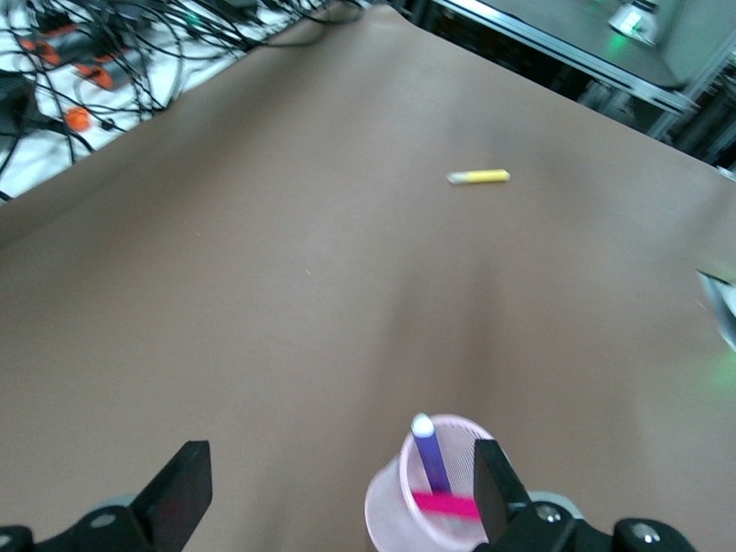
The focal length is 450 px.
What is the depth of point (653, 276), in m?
0.768
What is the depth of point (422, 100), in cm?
95.1
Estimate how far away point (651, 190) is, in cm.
101.6
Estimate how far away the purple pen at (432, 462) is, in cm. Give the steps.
Real size ≈ 5.9 cm
Edge pixels: (418, 415), (441, 492)
Apparent size = √((441 - 418)² + (492 - 415)²) = 80 px
Distance from the camera = focal length × real size / apparent size = 450 × 5.9 / 80 = 33.2 cm
